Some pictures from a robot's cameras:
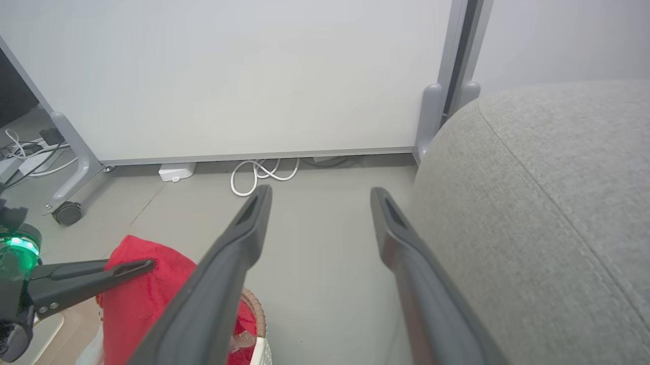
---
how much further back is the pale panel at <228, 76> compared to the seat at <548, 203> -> The pale panel at <228, 76> is 394 millimeters farther back.
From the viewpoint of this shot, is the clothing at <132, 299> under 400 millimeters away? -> yes
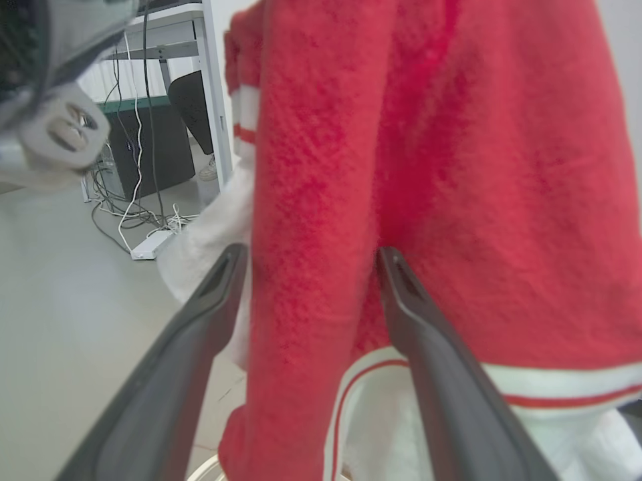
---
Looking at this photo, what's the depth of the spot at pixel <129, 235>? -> The spot at pixel <129, 235> sits about 1337 millimeters away.
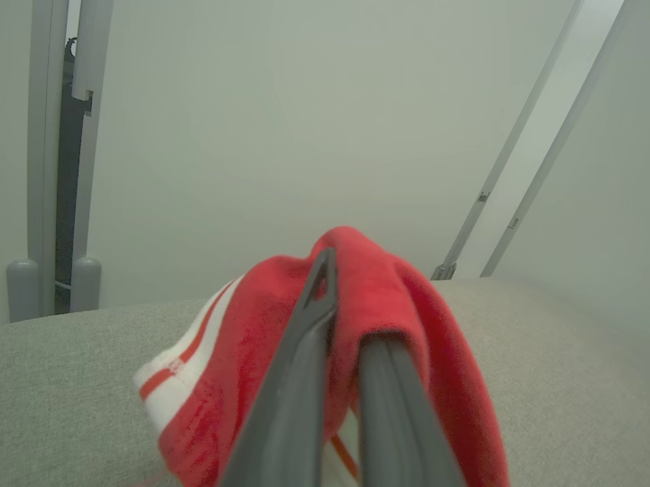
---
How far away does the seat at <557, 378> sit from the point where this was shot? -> About 376 millimeters from the camera.
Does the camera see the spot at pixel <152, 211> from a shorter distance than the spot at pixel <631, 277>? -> yes
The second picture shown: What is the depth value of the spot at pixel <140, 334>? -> About 834 millimeters from the camera.
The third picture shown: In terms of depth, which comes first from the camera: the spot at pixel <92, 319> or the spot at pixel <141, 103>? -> That's the spot at pixel <92, 319>.
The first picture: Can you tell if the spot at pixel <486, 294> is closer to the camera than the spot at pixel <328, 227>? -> yes
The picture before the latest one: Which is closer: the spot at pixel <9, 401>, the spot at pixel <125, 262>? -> The spot at pixel <9, 401> is nearer the lens.
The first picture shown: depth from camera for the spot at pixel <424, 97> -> About 552 millimeters from the camera.
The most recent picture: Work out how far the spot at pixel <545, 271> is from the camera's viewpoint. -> That's 939 millimeters.
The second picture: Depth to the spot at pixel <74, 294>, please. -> I'd say 997 millimeters.
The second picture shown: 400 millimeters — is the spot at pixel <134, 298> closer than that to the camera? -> no
